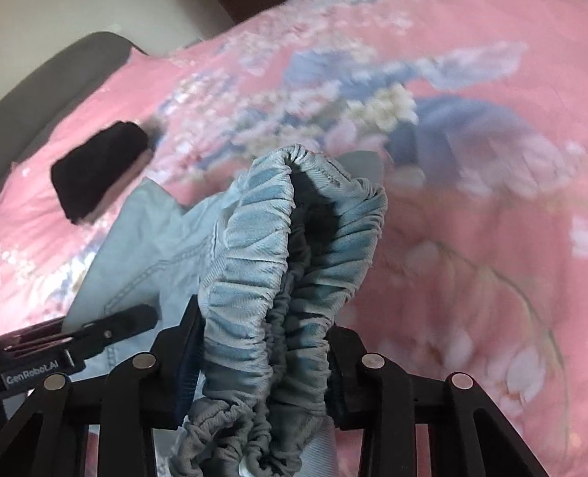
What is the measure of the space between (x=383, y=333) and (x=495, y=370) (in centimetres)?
7.2

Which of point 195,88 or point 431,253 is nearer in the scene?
point 431,253

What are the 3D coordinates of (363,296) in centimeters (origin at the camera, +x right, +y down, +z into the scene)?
(4.5, 3.7, 19.5)

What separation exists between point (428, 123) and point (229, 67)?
0.569 m

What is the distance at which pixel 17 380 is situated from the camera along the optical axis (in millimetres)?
95

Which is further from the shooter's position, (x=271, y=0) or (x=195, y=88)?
(x=271, y=0)

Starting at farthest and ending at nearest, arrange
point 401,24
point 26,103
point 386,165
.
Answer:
point 26,103
point 401,24
point 386,165

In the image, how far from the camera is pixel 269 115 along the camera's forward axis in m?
0.405

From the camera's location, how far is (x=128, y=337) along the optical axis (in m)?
0.172

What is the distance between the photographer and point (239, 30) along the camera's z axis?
111.7 cm

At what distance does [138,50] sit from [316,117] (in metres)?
1.559

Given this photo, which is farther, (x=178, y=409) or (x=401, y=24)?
(x=401, y=24)

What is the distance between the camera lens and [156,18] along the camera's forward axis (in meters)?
1.757

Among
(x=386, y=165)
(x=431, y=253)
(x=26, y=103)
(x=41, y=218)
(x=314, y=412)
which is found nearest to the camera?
(x=314, y=412)

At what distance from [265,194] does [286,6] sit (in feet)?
4.300

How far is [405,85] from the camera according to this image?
29.8cm

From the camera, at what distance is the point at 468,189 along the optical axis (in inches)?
7.89

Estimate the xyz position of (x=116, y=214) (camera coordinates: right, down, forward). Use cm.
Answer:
(-32.0, -4.1, 48.9)

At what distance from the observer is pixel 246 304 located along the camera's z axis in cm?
8.3

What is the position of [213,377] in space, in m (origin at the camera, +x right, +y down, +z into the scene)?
(-0.024, 0.043, 0.086)

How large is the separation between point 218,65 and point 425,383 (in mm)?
853

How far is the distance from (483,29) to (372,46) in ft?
0.582

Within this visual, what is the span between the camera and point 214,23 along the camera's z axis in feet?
8.074
